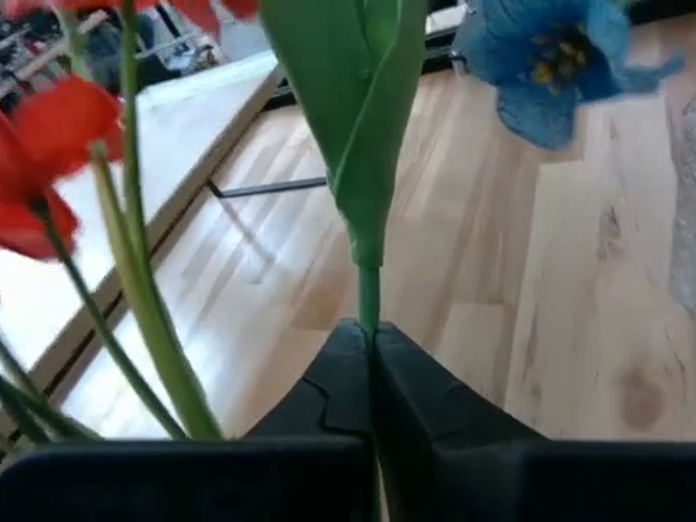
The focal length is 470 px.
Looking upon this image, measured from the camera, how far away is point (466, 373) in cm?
29.0

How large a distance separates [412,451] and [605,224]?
308 millimetres

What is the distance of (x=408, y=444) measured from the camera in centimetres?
7.5

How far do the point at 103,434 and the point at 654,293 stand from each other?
41.0cm

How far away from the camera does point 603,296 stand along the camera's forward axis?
0.951 ft

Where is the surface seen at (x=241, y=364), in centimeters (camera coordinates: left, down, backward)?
(8.5, 8.2, -36.9)

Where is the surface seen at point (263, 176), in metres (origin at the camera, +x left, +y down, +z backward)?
(0.103, -0.103, -0.567)

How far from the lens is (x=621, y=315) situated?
0.910 feet

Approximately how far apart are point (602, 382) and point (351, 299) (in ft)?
0.592

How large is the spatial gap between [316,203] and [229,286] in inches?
4.83

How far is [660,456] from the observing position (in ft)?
0.118

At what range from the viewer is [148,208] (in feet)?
0.905

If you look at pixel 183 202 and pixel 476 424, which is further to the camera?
pixel 183 202

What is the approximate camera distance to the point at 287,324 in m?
0.381

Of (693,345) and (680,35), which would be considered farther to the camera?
(680,35)

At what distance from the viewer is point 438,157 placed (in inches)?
17.95

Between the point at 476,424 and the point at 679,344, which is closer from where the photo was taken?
the point at 476,424

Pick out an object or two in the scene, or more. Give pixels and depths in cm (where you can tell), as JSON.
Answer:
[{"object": "thin green stem", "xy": [367, 315]}, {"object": "broad green leaf", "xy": [350, 118], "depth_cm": 9.7}]
